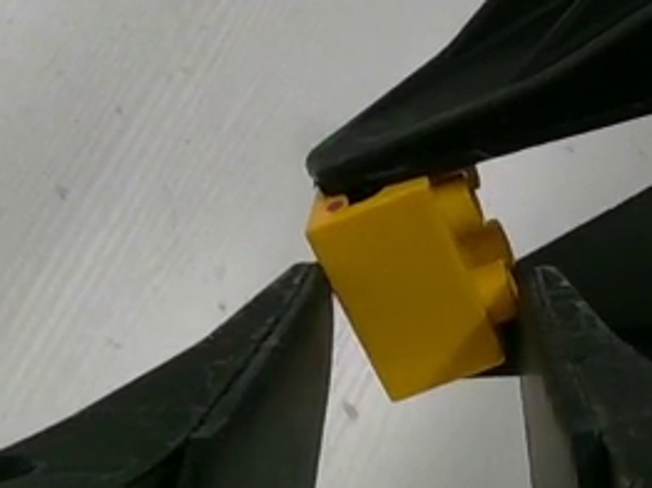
Quick one: is the orange-yellow brick at (414, 260) under 2 inches wide?
Answer:
Yes
Find the depth of the orange-yellow brick at (414, 260). A rough figure will do. Say it as you would aloud.
Answer:
Six inches
